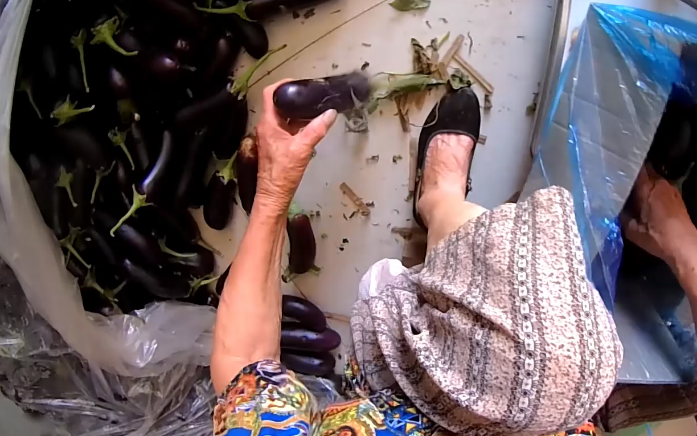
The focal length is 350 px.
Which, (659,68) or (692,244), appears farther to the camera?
(692,244)

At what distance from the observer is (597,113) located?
0.784ft

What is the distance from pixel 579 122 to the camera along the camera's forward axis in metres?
0.239

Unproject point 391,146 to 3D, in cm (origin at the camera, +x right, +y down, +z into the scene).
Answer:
(7.2, -11.9, 57.4)

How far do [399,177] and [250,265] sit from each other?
0.316m

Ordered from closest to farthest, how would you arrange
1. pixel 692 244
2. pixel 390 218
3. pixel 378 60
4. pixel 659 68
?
pixel 659 68, pixel 692 244, pixel 378 60, pixel 390 218

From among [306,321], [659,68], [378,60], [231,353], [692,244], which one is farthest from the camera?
[306,321]

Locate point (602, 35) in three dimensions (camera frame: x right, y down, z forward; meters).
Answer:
(0.220, -0.164, 0.217)

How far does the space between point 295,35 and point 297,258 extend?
0.418 m

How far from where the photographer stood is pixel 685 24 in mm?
152

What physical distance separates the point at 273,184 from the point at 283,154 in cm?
3.4

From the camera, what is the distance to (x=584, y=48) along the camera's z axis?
0.744ft

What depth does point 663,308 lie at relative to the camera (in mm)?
314

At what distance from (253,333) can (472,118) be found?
433 mm

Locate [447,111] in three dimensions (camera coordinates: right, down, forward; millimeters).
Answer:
(147, -161, 496)

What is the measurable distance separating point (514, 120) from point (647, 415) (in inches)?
19.60

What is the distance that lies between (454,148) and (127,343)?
66.8 cm

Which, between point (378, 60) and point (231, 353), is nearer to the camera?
point (231, 353)

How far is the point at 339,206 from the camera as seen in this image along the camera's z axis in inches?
25.51

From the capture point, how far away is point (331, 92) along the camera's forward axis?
1.232 ft

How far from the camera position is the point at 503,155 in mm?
534

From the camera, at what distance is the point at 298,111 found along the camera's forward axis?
1.216 ft
